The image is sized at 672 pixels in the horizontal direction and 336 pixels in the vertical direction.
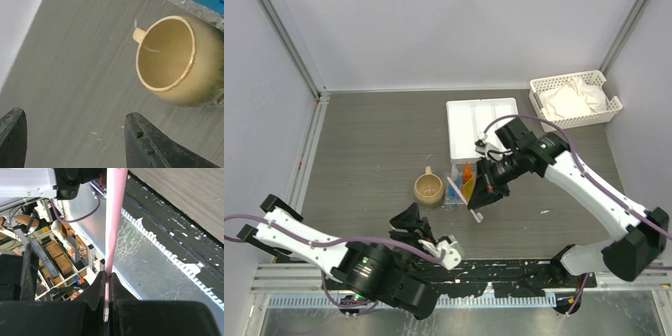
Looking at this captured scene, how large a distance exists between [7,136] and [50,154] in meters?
0.590

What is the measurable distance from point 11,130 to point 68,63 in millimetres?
586

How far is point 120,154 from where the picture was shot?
550mm

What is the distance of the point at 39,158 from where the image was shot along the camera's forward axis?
27.86 inches

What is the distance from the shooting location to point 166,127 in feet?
1.631

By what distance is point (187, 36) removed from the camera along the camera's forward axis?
17.06 inches

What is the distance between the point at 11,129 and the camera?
4.56 inches

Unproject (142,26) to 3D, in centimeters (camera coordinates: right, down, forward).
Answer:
(4.5, -8.9, 56.9)

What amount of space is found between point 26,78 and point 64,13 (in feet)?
0.581

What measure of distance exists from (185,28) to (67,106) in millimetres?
322

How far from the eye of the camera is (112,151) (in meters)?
0.563

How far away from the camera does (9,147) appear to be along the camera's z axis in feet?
0.366

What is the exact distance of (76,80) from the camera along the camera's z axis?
0.666m

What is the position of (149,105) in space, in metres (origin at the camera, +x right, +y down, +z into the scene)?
(0.052, 0.030, 0.526)

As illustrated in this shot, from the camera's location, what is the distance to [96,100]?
615mm

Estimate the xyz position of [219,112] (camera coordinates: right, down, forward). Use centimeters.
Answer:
(12.6, 3.3, 44.4)
